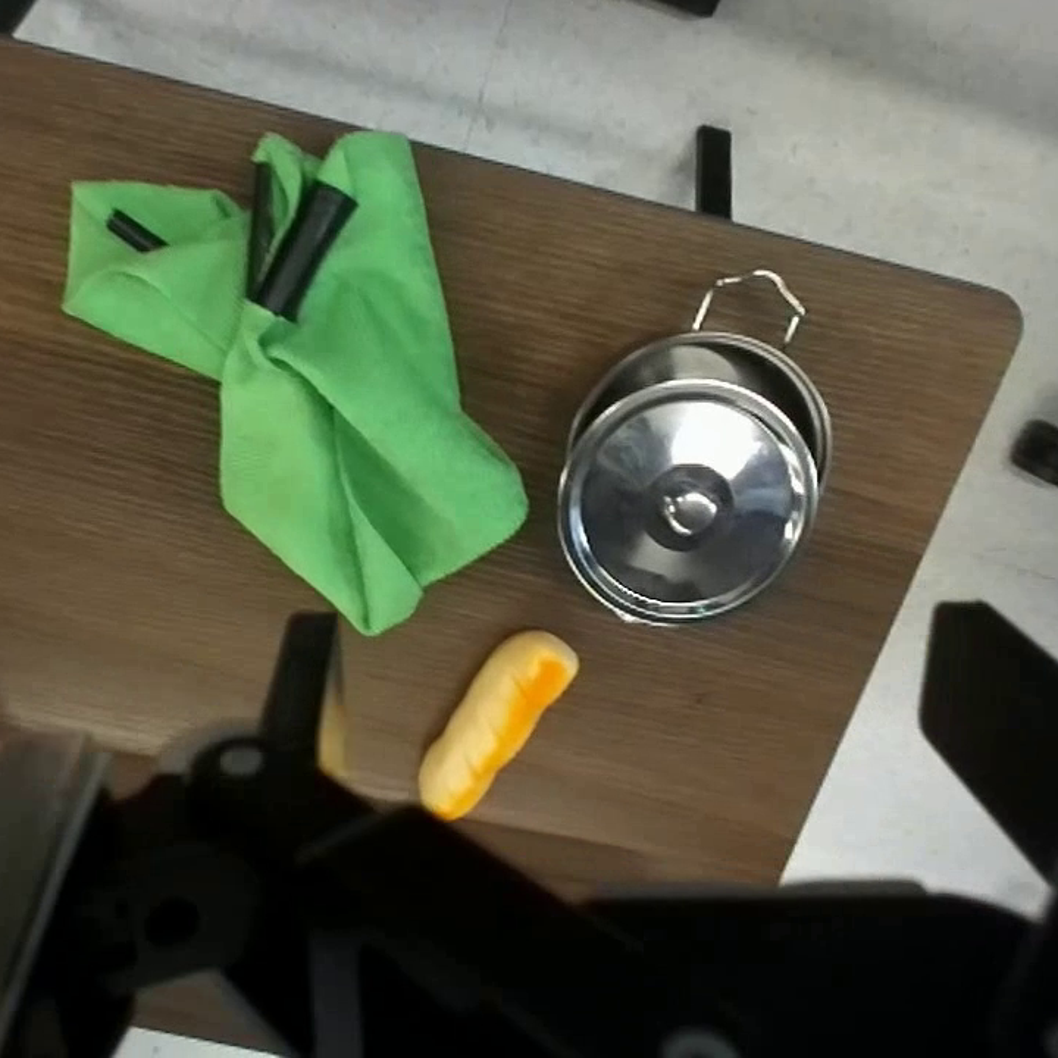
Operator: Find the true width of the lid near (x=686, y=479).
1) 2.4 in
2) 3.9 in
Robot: 2) 3.9 in
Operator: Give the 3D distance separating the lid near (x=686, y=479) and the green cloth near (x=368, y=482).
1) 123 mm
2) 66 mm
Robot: 1) 123 mm
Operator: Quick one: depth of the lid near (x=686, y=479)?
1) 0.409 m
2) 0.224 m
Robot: 1) 0.409 m
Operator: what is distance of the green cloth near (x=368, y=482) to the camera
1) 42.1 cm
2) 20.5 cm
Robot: 1) 42.1 cm
